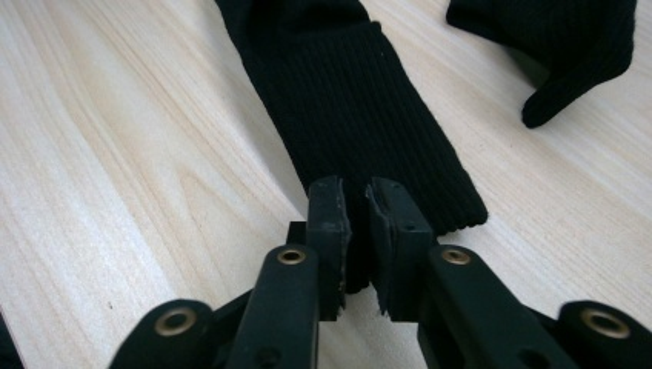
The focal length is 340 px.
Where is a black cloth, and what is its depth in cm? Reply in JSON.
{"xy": [360, 132], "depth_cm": 11.7}
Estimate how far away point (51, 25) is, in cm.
15.4
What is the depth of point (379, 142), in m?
0.115
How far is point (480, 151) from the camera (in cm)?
13.7
